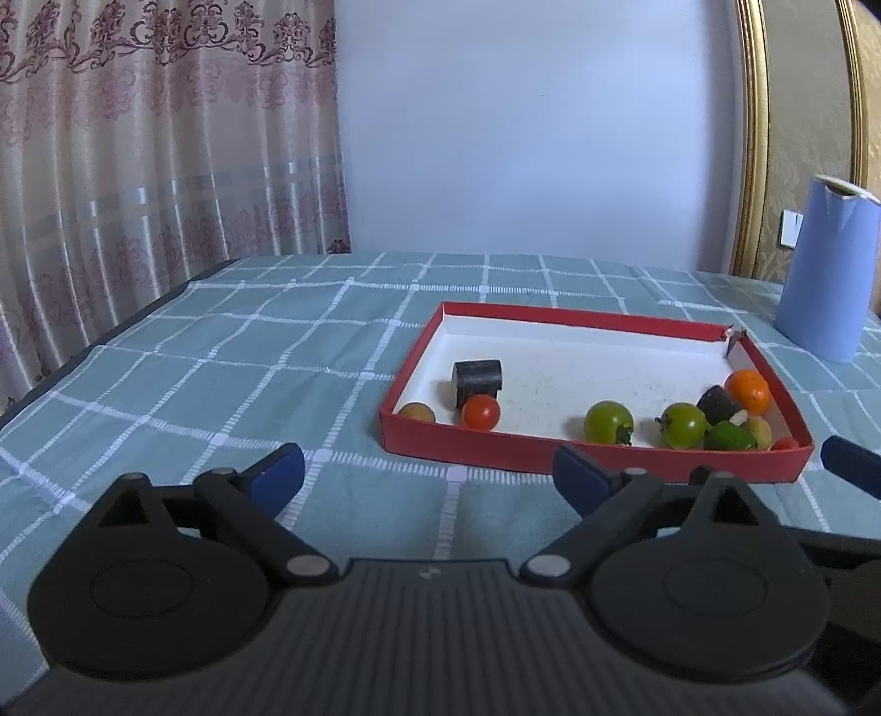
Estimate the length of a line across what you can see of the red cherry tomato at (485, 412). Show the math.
Real span ≈ 2.6 cm
Edges: (462, 408), (500, 415)
Span in pixels = √((500 - 462)² + (415 - 408)²) = 39 px
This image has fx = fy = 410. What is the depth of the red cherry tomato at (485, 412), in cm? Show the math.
Depth = focal length × real span / span in pixels = 410 × 2.6 / 39 = 27.3 cm
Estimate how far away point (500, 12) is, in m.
0.846
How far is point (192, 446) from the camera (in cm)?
26.6
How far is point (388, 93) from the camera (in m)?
1.086
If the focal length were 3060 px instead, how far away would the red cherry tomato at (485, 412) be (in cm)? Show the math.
Depth = focal length × real span / span in pixels = 3060 × 2.6 / 39 = 204.0 cm
